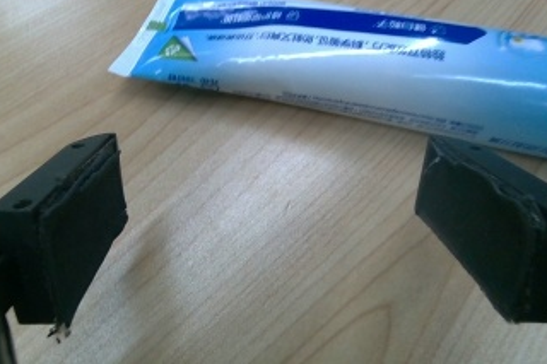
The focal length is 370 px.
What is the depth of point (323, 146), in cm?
13.4
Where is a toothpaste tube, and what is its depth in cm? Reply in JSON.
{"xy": [505, 89], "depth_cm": 11.0}
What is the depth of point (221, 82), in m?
0.130
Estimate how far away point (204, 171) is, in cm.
12.9
